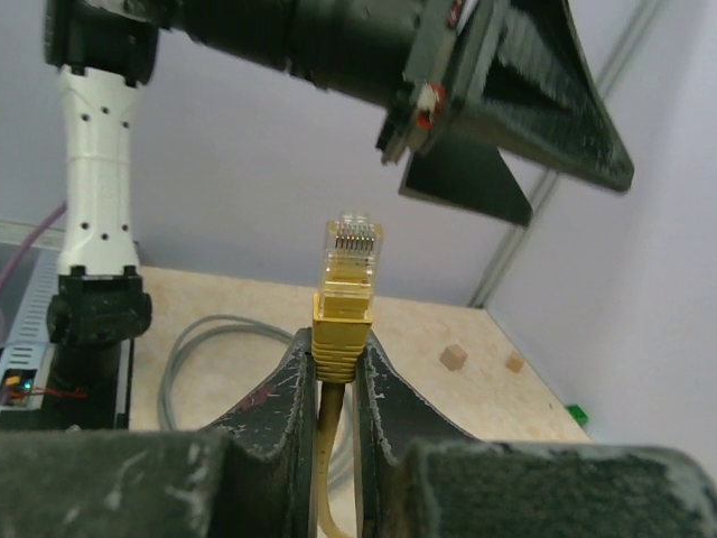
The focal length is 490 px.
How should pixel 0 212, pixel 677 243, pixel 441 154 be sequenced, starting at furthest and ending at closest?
pixel 677 243
pixel 0 212
pixel 441 154

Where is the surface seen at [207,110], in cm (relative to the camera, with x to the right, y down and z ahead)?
(-22.3, -23.5, 71.5)

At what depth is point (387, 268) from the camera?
3.257 ft

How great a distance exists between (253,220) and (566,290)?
23.58 inches

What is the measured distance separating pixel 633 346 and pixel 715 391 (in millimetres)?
133

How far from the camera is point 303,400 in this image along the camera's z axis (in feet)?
0.302

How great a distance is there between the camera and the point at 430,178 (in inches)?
11.26

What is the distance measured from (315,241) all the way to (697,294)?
2.042 ft

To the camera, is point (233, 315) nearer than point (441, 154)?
No

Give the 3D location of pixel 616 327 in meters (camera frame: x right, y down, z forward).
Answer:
(0.442, 0.101, 0.829)

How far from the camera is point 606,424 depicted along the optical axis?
81.7cm

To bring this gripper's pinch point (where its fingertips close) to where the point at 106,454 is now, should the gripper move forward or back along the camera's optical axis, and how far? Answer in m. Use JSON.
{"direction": "back", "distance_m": 0.116}

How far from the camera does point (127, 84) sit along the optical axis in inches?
18.29

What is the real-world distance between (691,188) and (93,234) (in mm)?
834

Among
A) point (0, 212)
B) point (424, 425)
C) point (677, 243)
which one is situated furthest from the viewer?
point (677, 243)

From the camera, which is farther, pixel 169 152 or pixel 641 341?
pixel 641 341

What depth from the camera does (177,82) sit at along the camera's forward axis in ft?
2.233

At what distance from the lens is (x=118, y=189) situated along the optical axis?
47.1 centimetres

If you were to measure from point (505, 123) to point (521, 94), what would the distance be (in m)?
0.018

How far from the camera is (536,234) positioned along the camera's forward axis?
1011mm

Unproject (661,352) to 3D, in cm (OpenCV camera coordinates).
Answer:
(47.6, 13.1, 75.8)

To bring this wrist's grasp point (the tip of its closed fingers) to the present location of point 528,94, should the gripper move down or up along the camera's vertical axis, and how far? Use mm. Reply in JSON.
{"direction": "up", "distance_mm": 90}

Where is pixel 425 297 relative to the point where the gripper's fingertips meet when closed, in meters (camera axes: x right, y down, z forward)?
(0.152, 0.041, 0.923)

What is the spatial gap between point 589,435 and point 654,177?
1.478 feet

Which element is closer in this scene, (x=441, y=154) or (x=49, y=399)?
(x=441, y=154)

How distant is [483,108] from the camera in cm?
17.8

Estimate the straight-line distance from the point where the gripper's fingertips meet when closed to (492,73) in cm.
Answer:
11.7
